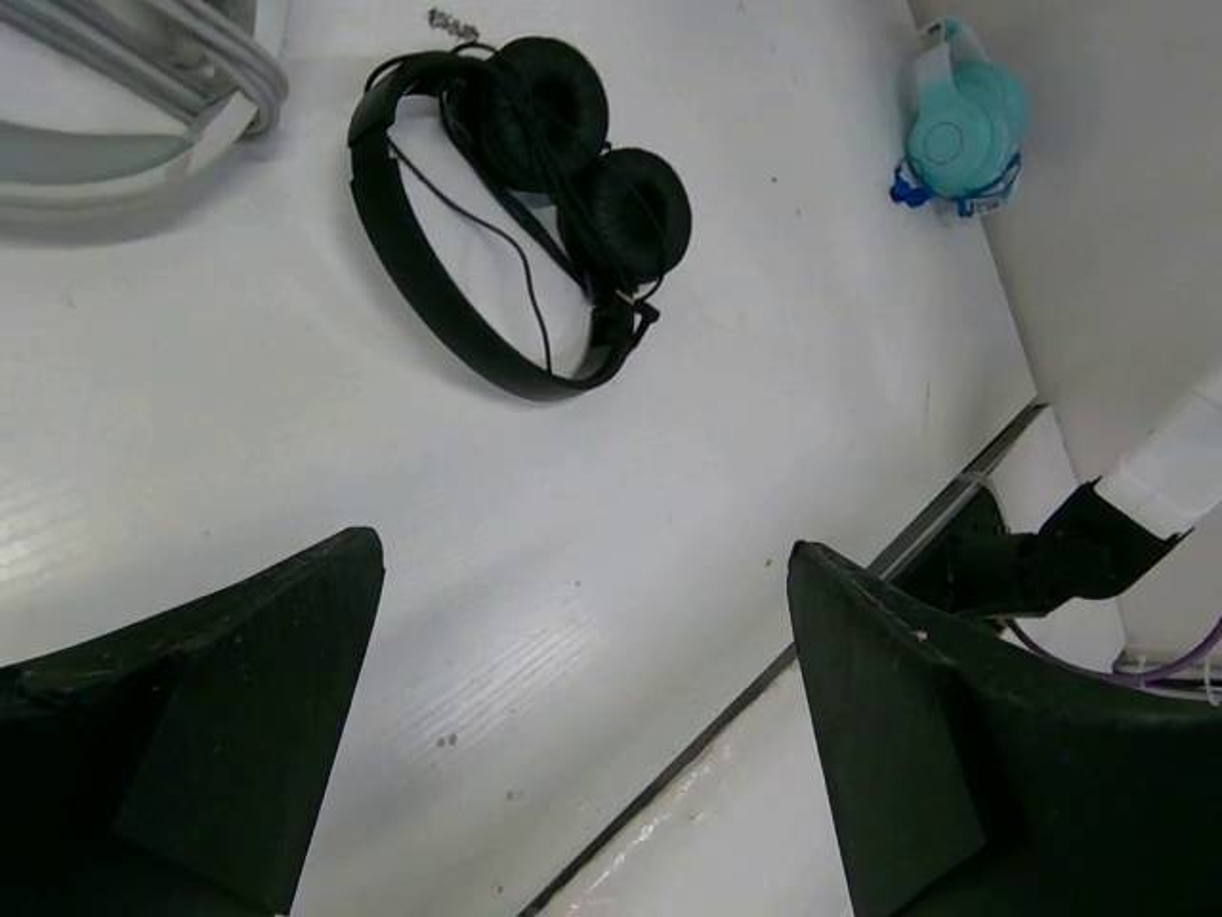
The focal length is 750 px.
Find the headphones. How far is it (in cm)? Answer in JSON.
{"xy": [524, 109], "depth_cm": 33.6}
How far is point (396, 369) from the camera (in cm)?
32.3
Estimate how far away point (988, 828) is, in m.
0.069
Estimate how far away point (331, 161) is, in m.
0.318
